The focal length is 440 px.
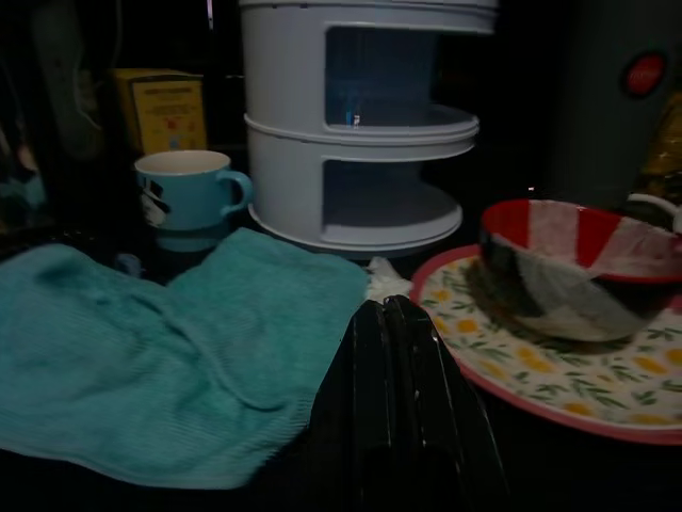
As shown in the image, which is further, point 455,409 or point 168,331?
point 168,331

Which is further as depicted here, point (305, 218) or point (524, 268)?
point (305, 218)

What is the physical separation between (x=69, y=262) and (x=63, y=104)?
153 mm

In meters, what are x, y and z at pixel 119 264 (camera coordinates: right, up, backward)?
(-0.189, -0.008, -0.364)

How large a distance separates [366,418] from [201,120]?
0.433 meters

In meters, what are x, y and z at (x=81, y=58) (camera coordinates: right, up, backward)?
(-0.216, 0.161, -0.355)

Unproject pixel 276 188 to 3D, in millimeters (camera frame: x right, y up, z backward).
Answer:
(-62, 60, -395)

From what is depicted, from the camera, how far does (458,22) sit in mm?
330

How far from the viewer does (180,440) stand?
7.98 inches

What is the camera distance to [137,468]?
0.631 feet

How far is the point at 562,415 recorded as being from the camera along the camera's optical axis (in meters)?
0.217

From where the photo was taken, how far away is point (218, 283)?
0.956 feet

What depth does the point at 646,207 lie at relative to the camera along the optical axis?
1.844 ft

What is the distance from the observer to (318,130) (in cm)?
34.9

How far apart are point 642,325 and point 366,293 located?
0.567 feet

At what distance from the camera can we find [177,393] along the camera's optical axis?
0.220 m

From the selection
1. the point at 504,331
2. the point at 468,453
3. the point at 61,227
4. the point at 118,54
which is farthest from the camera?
the point at 118,54

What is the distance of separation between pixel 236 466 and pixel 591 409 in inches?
7.27

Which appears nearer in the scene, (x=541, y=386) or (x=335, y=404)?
(x=335, y=404)

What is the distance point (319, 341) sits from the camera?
10.43 inches

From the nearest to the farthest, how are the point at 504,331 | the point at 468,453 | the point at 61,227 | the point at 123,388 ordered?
the point at 468,453, the point at 123,388, the point at 504,331, the point at 61,227

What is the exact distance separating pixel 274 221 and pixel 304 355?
0.611 ft

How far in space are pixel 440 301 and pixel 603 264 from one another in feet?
0.413
